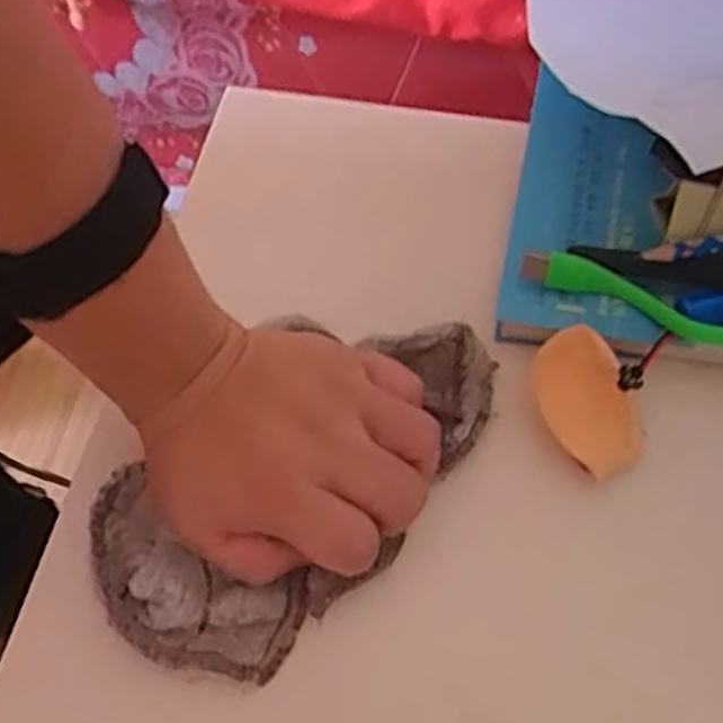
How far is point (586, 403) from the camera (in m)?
0.35
